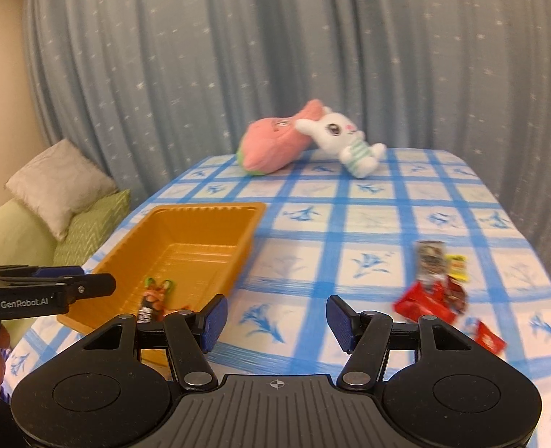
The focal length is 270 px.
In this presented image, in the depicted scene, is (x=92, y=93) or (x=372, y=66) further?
(x=92, y=93)

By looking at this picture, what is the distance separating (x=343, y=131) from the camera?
0.529 m

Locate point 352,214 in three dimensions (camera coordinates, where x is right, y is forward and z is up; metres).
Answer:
(0.132, 0.448, 0.016)

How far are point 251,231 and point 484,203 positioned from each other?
44.2 centimetres

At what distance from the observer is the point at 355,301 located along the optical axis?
29.8 centimetres

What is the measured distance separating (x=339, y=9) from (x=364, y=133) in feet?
1.287

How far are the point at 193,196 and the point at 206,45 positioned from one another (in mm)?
528

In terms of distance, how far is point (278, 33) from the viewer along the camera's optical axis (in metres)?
0.711

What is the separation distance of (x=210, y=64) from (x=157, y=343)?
90.0cm

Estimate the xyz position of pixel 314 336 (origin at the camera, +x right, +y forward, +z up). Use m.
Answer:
(0.042, 0.268, -0.119)

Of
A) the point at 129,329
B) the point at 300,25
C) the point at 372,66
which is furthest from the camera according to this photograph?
the point at 372,66

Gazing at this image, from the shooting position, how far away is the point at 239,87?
0.789m

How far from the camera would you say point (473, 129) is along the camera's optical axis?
2.107 ft

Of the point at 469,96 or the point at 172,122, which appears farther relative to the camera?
the point at 172,122

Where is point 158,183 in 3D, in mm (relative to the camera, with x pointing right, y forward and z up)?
(-510, 1091, 180)

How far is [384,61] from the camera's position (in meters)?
0.615

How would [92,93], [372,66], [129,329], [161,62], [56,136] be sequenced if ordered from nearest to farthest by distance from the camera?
1. [129,329]
2. [372,66]
3. [161,62]
4. [92,93]
5. [56,136]

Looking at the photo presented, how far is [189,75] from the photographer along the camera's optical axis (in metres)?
0.798

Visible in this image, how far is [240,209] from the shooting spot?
40.7cm

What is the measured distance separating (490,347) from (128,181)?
137.2cm

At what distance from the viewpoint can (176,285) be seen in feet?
1.217

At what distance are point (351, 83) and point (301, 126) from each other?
0.939 feet

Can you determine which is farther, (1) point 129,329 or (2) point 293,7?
(2) point 293,7
